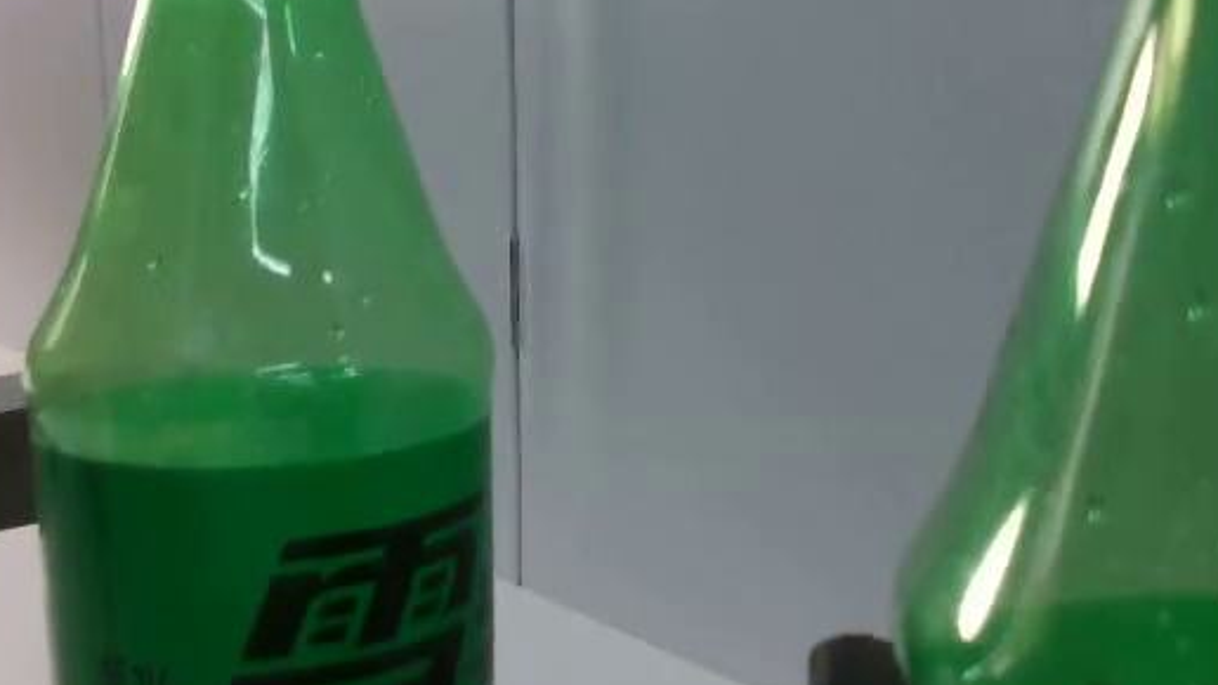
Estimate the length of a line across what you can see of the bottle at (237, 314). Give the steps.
Physical size ≈ 5.6 cm
Endpoints: (46, 314), (477, 314)
Size in pixels = 477 - 46 = 431 px
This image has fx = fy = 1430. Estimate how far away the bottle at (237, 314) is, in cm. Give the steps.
Distance = focal length · physical size / size in pixels = 1430 · 5.6 / 431 = 18.6 cm
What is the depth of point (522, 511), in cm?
56.5
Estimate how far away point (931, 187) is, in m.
0.406
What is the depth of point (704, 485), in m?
0.489
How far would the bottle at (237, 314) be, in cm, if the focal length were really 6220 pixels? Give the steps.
Distance = focal length · physical size / size in pixels = 6220 · 5.6 / 431 = 80.8 cm
